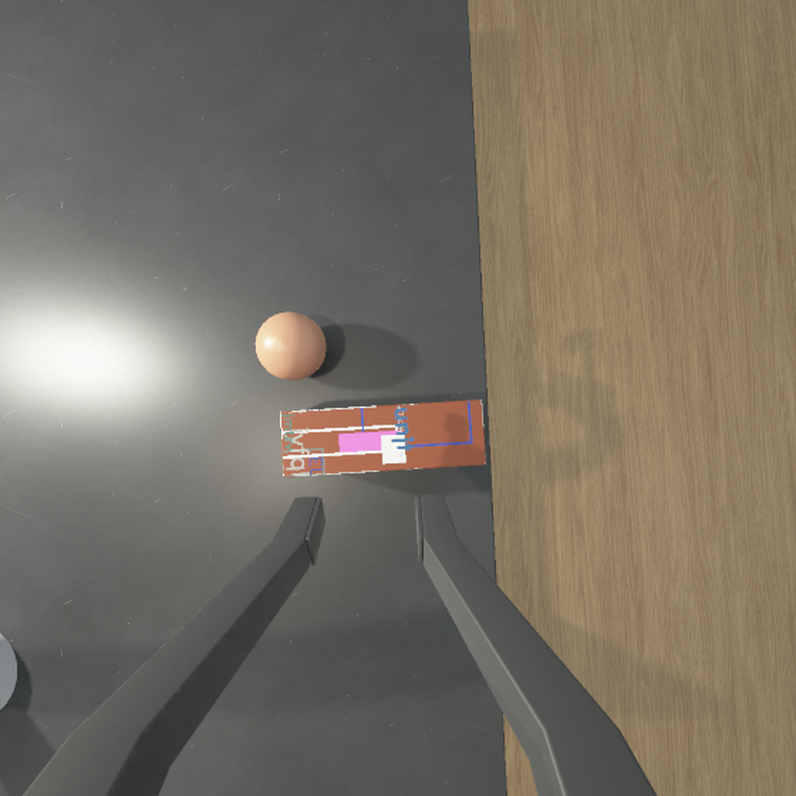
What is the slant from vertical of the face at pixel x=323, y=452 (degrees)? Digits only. 90
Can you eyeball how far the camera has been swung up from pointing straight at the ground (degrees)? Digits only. 2
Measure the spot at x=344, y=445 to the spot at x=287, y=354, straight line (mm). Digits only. 82
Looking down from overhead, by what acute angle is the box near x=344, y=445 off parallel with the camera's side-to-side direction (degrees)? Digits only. 3
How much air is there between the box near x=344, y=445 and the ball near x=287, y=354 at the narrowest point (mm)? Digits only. 27
